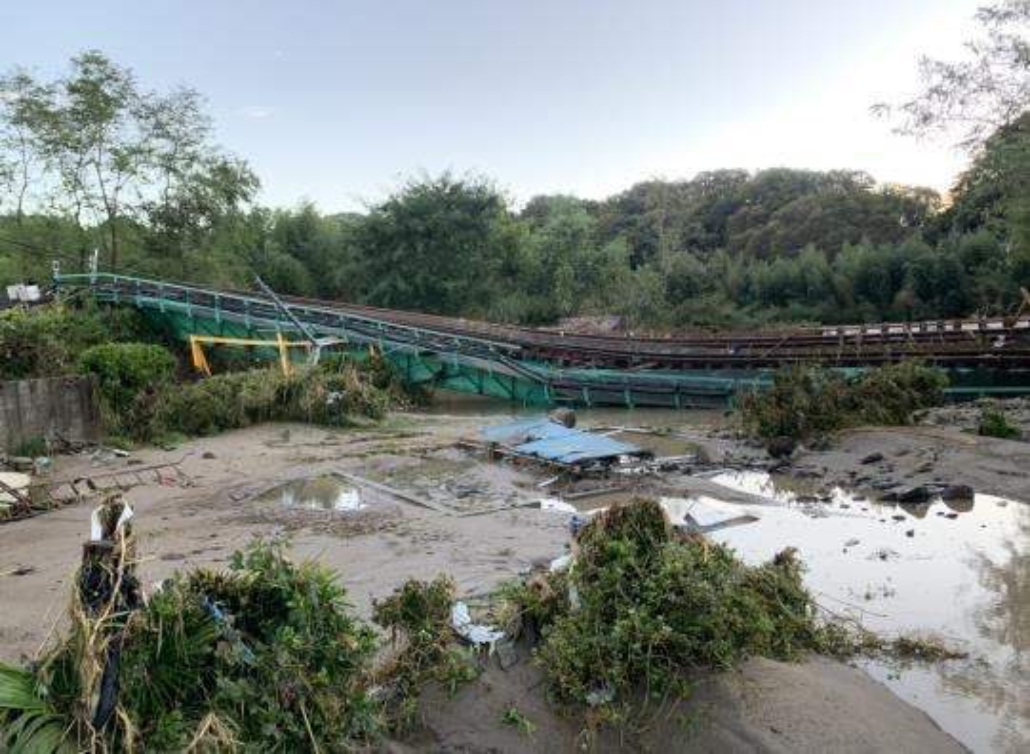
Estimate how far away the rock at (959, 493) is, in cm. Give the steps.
Edge pixels: (939, 493), (974, 492)
Physical size: about 41.5 cm
Size in pixels = sqrt((974 - 939)^2 + (493 - 492)^2) = 35 px
Focal length: about 880 px
Depth = focal length * physical size / size in pixels = 880 * 41.5 / 35 = 1043.4 cm
